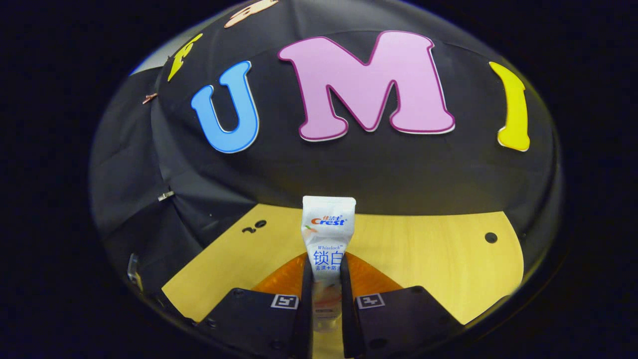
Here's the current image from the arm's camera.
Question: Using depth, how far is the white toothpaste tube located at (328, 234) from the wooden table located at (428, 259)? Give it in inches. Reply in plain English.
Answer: They're about 15.3 in apart.

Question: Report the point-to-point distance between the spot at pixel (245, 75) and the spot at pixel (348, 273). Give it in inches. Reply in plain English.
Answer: I get 19.9 in.

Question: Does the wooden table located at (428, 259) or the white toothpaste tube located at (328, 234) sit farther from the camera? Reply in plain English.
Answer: It's the wooden table.

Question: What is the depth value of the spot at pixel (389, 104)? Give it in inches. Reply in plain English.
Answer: Estimated at 10.7 in.

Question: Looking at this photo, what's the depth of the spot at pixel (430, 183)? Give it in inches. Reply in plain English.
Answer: Looks like 14.4 in.

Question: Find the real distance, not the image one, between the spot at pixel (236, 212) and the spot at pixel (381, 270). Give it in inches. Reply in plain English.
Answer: Looks like 29.1 in.

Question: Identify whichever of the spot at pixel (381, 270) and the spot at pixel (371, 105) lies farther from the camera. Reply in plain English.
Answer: Looks like the spot at pixel (381, 270).

